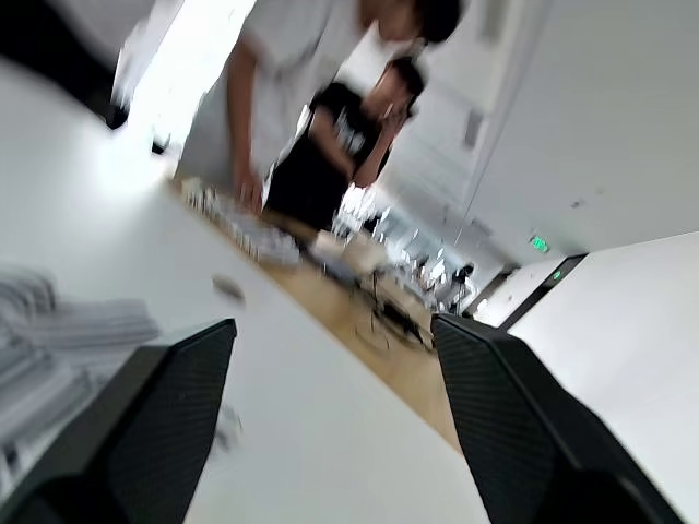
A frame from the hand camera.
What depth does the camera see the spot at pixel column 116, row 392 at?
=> 6.0 centimeters
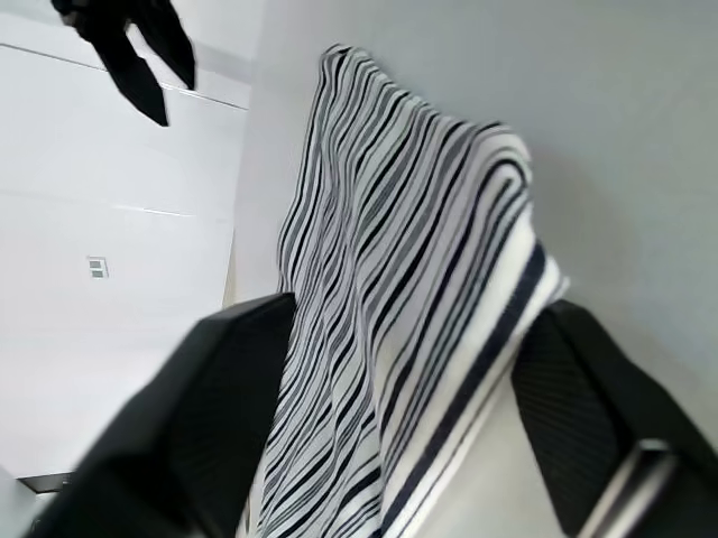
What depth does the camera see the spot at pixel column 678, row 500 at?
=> 4.5 centimeters
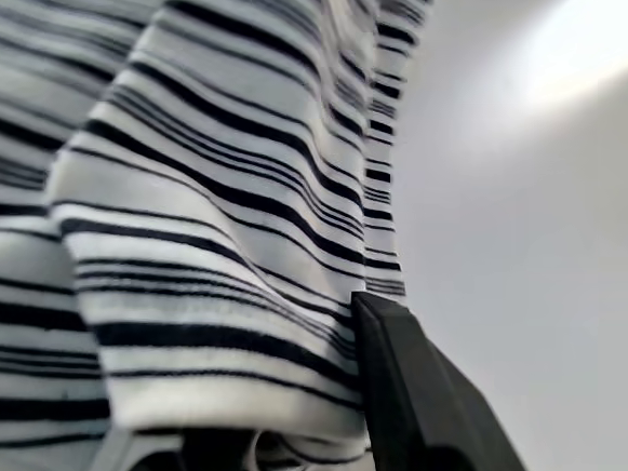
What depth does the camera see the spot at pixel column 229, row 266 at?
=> 7.0 centimeters
